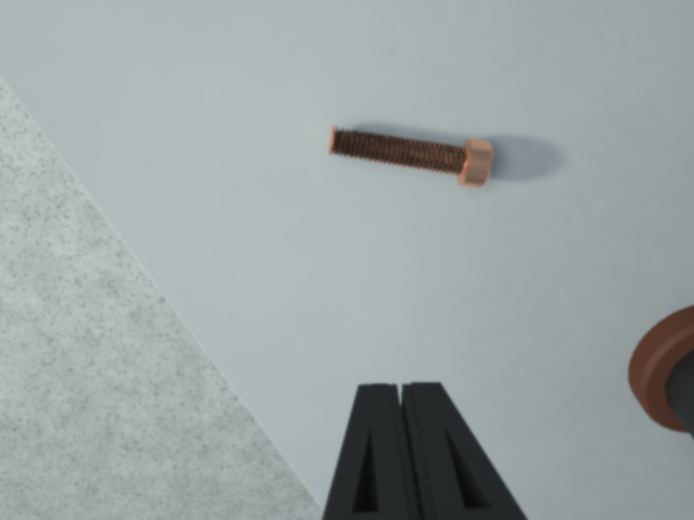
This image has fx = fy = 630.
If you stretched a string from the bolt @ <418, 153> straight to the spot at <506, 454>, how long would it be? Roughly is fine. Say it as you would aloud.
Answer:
twenty-three centimetres
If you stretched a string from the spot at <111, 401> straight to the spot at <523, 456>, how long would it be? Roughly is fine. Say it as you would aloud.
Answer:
one hundred twenty-seven centimetres
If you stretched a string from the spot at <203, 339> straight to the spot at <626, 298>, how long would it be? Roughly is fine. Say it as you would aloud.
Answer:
twenty-six centimetres
